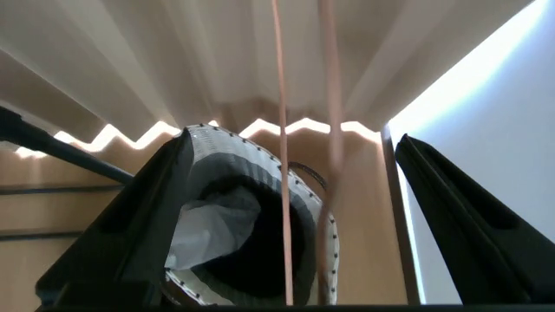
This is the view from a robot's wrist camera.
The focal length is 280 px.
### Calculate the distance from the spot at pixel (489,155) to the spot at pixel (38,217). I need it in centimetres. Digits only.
134.7

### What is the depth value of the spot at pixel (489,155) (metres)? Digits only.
0.666

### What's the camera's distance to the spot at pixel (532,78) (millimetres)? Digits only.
554

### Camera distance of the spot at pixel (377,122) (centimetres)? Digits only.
103.9

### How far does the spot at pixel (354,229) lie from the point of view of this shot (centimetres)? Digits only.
99.2

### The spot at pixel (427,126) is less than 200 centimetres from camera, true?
Yes.

